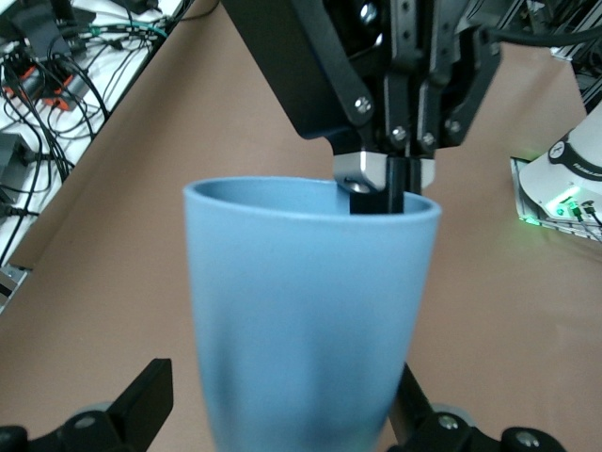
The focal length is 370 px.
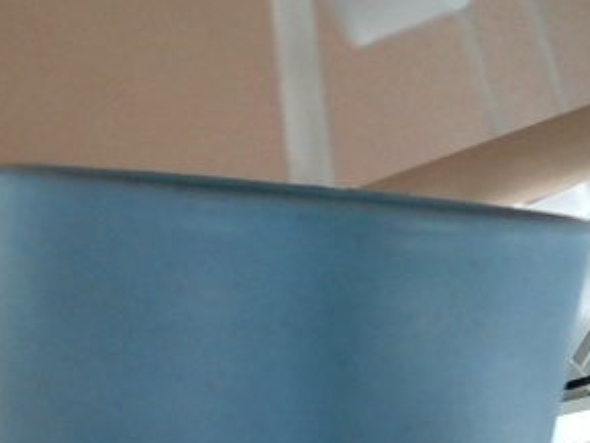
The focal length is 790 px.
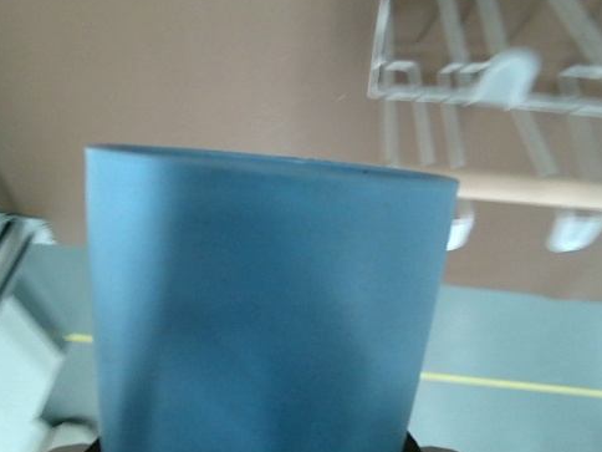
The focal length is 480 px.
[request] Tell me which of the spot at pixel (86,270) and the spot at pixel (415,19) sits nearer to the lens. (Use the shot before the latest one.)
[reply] Looks like the spot at pixel (86,270).
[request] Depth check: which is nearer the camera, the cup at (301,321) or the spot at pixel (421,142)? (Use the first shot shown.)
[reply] Looks like the cup at (301,321).
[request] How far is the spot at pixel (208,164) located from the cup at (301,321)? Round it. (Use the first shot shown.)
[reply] About 0.71 meters.
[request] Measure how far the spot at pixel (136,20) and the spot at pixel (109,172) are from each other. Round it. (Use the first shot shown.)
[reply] It comes to 0.54 meters.
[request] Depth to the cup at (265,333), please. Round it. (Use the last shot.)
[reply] About 0.09 meters from the camera.
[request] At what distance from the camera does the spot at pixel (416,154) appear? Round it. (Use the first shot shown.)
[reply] I'd estimate 0.17 meters.
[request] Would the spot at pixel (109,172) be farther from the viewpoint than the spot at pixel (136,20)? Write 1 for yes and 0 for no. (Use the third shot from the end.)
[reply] 0
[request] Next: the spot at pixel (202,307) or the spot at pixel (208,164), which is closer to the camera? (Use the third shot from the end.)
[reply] Pretty sure it's the spot at pixel (202,307).
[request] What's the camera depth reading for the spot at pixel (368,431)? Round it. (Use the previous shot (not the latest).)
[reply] Close to 0.08 meters.
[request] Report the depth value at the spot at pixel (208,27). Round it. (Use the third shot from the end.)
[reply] Its depth is about 1.01 meters.
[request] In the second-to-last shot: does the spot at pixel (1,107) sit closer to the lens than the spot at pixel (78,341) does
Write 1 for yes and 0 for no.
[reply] 0
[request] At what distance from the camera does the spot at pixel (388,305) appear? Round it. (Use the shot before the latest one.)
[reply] Somewhere near 0.08 meters.
